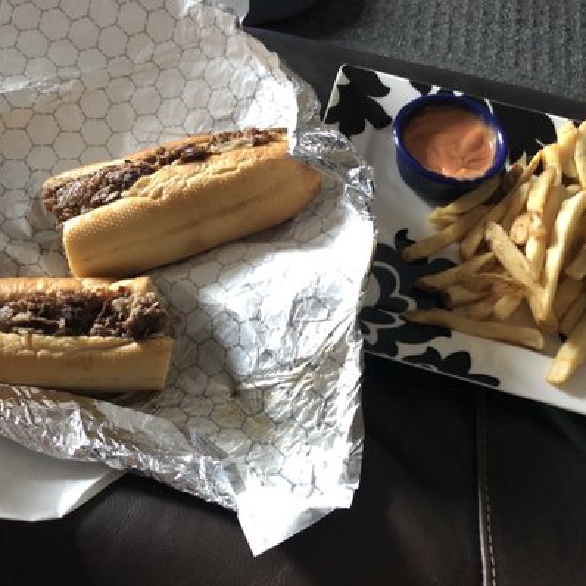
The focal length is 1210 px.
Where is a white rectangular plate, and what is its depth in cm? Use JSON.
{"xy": [408, 224], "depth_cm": 80.6}
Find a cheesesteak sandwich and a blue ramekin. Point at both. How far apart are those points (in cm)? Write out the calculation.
Cheesesteak sandwich: at (39, 336), depth ≈ 69.1 cm
Blue ramekin: at (430, 177), depth ≈ 79.2 cm
Gap across the image ≈ 25.9 cm
Depth gap = 79.2 - 69.1 = 10.1 cm
Distance = √(gap across the image² + depth gap²) = √(25.9² + 10.1²) = 27.8 cm
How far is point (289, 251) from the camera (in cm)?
74.5
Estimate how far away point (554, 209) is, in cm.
76.8
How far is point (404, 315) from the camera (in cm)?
75.4
